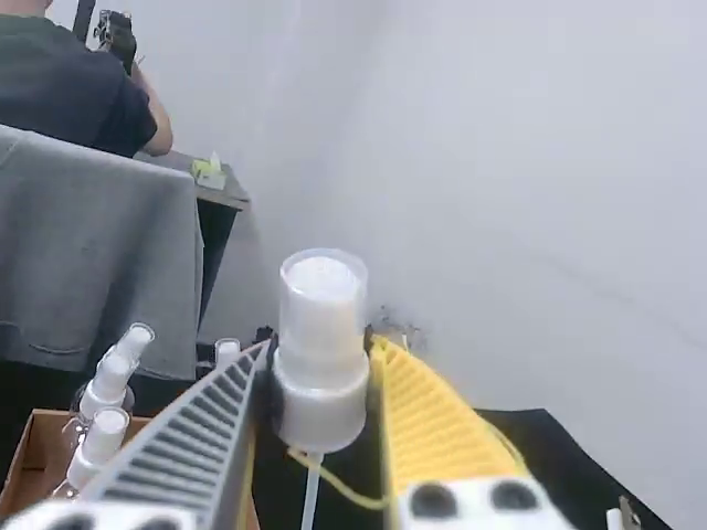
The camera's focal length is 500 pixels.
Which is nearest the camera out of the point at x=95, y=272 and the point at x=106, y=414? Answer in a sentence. Of the point at x=95, y=272 and the point at x=106, y=414, the camera is closer to the point at x=106, y=414.
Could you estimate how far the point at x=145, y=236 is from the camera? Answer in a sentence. The distance between the lens and the point at x=145, y=236 is 637 mm.
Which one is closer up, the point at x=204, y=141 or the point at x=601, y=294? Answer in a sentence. Looking at the point at x=204, y=141 and the point at x=601, y=294, the camera sits closer to the point at x=601, y=294.
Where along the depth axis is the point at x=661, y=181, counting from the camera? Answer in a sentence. The camera sees the point at x=661, y=181 at a depth of 720 mm.
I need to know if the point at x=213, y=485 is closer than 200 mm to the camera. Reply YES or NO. YES
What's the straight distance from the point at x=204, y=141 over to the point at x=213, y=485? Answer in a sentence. The point at x=213, y=485 lies at a distance from the point at x=204, y=141 of about 1733 mm.
